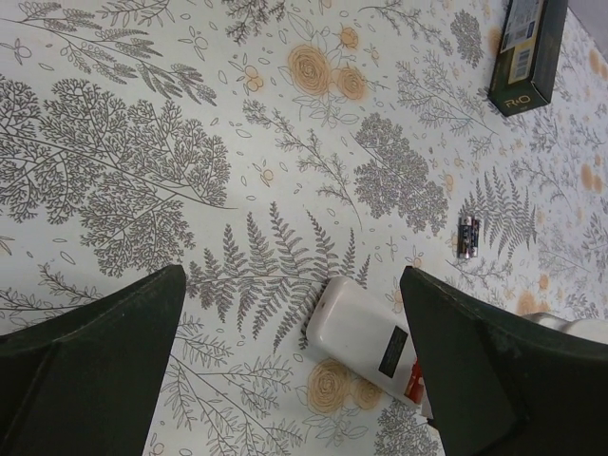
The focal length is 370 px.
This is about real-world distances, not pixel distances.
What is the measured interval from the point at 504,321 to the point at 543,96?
0.397 meters

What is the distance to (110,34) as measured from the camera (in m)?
0.209

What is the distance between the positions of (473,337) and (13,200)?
20.7 centimetres

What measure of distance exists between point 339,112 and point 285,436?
24.2 cm

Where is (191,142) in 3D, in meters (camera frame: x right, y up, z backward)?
(-0.065, 0.055, -0.230)

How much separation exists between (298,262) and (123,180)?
12.5cm

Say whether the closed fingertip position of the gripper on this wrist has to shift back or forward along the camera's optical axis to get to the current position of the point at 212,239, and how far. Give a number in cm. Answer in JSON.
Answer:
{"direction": "forward", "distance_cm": 8.4}

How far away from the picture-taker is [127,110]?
211 mm

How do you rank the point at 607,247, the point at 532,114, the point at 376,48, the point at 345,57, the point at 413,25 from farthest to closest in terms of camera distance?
the point at 607,247 > the point at 532,114 > the point at 413,25 > the point at 376,48 > the point at 345,57

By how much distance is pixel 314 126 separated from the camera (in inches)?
11.11

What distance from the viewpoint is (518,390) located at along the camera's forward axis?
2.84 inches

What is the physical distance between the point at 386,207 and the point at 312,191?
77mm

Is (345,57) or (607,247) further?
(607,247)

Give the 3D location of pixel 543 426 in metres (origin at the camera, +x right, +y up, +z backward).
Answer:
(0.045, -0.035, -0.067)

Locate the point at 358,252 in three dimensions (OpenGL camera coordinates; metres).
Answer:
(0.049, -0.017, -0.297)

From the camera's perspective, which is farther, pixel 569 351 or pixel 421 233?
pixel 421 233

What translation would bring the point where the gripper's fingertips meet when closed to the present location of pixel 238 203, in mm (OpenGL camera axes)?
(-36, 36, -95)

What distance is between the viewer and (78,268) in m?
0.193

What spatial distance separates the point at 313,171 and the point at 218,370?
0.498ft

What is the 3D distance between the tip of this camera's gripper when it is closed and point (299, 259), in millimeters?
118

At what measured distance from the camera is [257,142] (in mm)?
255

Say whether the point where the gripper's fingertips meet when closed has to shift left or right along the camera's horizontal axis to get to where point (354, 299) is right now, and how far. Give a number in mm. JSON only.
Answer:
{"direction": "right", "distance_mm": 43}

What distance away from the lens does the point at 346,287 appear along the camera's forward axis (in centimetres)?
27.0

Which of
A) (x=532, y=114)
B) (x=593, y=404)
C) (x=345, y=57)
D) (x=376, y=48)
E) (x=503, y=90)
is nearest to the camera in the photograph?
(x=593, y=404)

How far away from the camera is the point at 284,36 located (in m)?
0.273

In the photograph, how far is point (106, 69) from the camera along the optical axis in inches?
8.15

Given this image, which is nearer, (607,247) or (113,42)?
(113,42)
